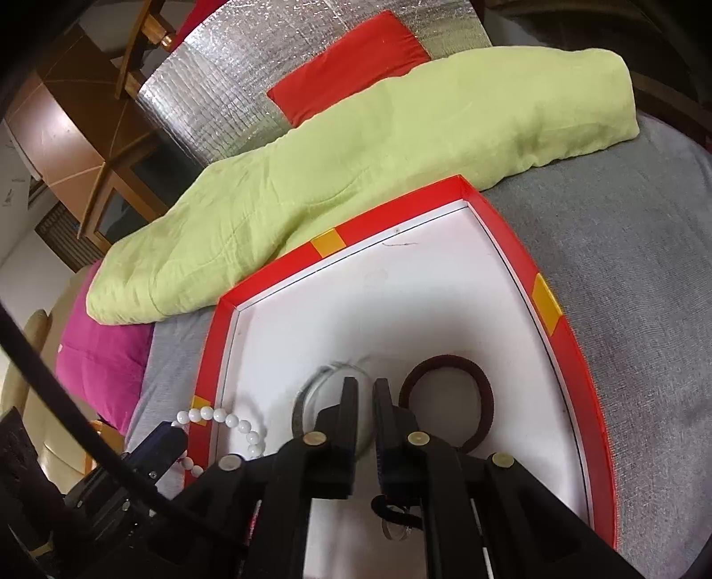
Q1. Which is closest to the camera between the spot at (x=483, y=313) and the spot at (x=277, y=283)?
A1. the spot at (x=483, y=313)

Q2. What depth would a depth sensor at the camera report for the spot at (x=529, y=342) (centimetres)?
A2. 12.1cm

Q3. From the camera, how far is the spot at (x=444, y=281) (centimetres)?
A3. 17.0cm

